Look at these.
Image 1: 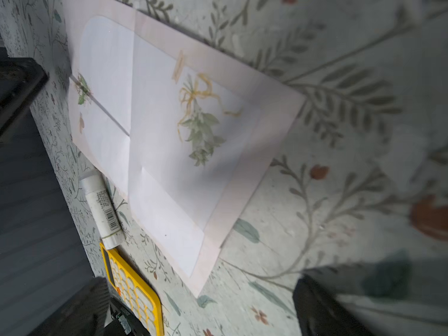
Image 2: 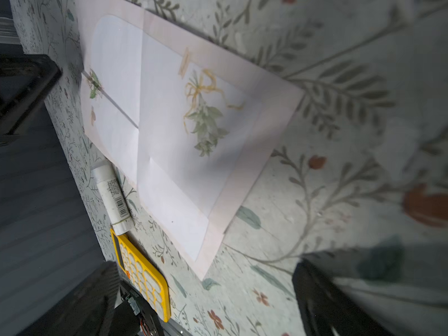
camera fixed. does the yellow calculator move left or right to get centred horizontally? right
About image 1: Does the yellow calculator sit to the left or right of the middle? left
